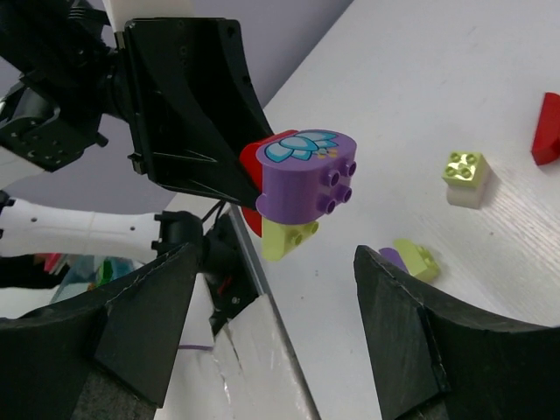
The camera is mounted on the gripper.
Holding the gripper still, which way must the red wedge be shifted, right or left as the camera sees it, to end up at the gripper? left
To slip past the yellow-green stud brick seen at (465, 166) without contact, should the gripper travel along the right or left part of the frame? left
